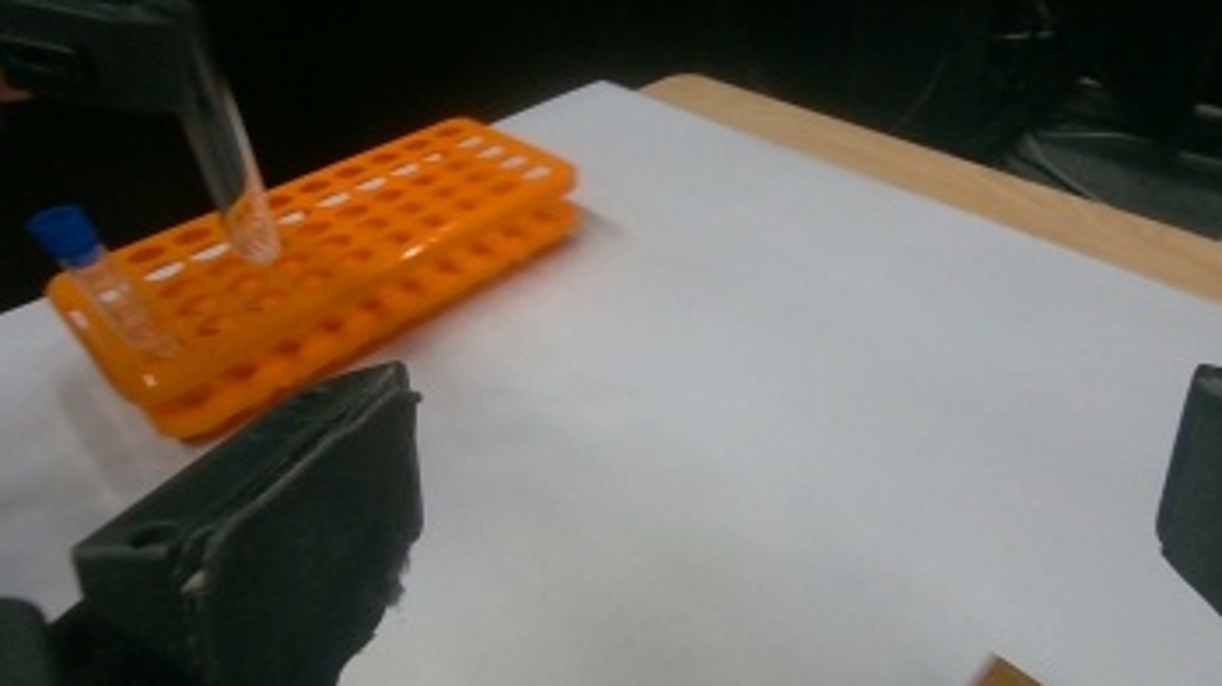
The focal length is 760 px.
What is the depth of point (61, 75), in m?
0.193
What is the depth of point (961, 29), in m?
1.443
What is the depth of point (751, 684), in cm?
24.8
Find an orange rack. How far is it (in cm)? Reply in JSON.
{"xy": [407, 222], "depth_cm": 39.7}
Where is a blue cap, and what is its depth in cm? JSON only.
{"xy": [57, 225], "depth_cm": 27.4}
